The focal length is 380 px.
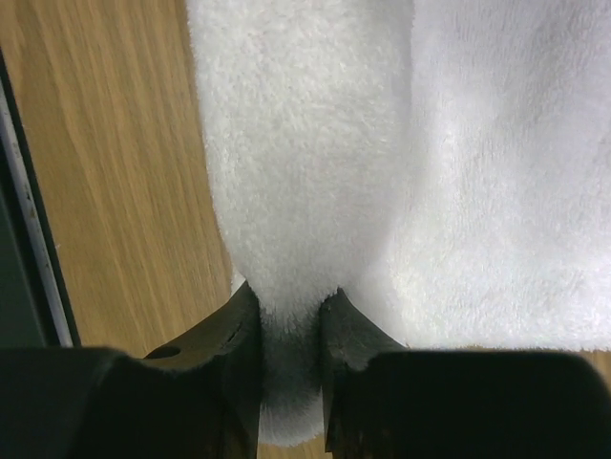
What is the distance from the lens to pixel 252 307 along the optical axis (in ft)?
0.350

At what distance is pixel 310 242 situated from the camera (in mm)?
115

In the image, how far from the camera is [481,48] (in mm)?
158

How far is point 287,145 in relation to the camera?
0.110m

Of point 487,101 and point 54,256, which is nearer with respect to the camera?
point 487,101

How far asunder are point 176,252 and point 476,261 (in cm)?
14.8

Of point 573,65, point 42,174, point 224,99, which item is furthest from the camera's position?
point 42,174

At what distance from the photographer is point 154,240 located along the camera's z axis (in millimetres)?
194

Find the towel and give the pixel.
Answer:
[305,173]

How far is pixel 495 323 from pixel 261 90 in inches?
5.97

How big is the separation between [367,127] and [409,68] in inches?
1.89

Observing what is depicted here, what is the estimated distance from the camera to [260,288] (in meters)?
0.113

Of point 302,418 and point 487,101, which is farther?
point 487,101

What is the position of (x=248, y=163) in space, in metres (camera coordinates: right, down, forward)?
(-0.017, -0.020, 0.111)

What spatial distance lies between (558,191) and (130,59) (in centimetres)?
20.7

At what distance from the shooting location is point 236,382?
0.082 m

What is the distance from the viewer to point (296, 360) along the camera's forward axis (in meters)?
0.116

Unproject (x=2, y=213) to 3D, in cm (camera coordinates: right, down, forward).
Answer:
(-16.2, -1.0, 19.8)
